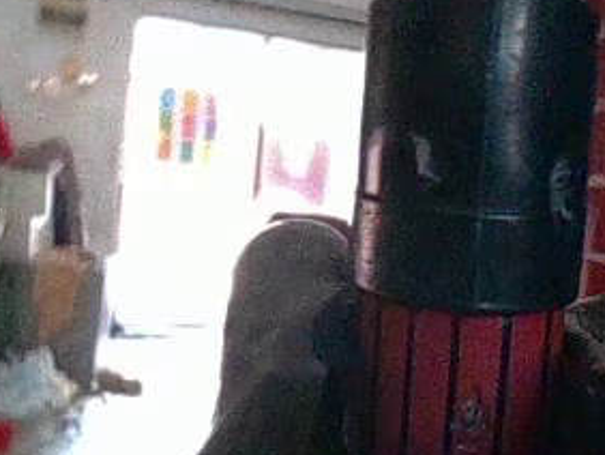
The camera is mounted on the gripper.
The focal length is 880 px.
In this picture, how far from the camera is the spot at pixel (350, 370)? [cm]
Around 8.5 cm.
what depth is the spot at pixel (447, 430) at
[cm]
8.1 cm, roughly.
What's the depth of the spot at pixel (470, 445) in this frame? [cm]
The depth is 8.1 cm.
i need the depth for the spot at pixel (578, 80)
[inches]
About 3.1 in from the camera.
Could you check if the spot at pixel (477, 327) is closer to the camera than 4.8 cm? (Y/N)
N.
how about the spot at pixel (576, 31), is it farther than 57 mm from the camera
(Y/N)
Y.
